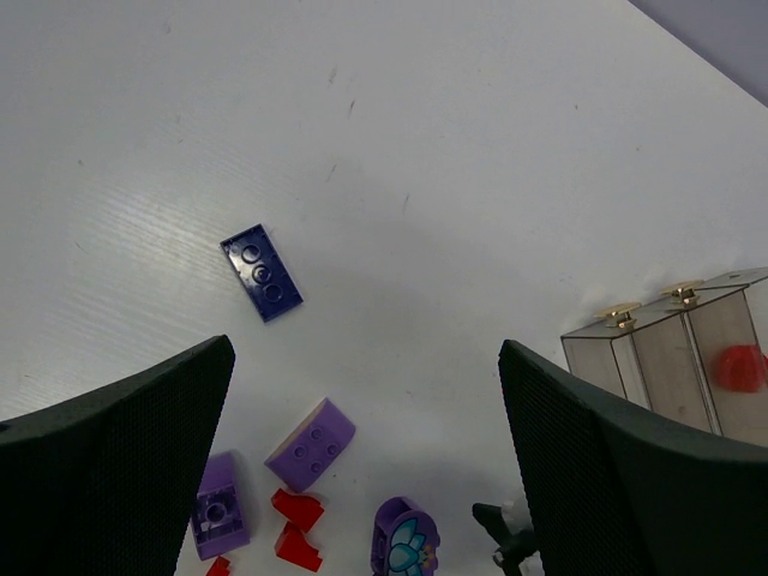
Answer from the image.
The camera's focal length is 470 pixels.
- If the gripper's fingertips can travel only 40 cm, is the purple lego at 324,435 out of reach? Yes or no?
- No
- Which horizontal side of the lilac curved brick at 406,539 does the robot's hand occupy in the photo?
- Left
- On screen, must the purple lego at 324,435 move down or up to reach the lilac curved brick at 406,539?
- Down
